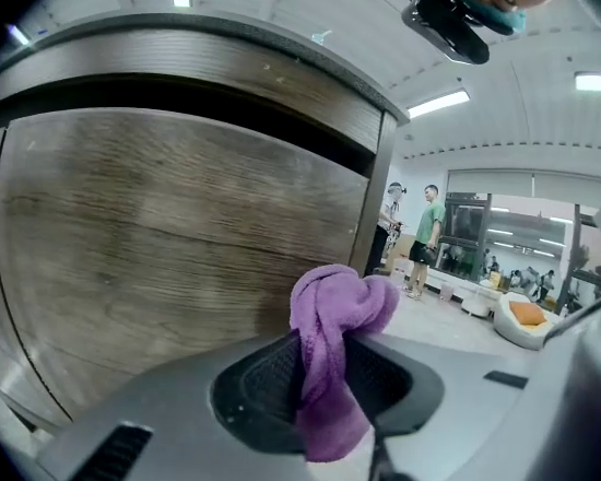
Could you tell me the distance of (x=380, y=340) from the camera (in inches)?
2.80

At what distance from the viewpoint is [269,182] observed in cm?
10.5

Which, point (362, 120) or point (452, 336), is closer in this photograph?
point (362, 120)

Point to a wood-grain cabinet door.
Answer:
(163,233)

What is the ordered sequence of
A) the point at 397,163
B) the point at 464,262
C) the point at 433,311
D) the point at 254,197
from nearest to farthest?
the point at 254,197 < the point at 433,311 < the point at 464,262 < the point at 397,163

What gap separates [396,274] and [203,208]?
3.644m

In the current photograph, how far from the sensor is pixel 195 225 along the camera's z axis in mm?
94

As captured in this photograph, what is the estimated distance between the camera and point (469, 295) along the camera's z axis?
1849mm

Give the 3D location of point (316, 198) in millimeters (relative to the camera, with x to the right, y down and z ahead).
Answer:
(11, -31, 117)

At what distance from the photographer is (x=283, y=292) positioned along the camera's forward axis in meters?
0.121

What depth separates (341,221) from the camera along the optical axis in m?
0.127

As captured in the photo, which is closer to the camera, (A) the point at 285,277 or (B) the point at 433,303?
(A) the point at 285,277

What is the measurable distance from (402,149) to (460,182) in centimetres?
148.8

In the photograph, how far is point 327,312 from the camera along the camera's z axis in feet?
0.287

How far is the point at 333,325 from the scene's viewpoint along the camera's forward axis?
8.3 cm

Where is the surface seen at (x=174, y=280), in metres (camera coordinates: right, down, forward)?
(-0.082, 0.025, 0.093)

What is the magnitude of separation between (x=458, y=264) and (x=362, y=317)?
3.856 meters

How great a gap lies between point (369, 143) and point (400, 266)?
11.503 feet
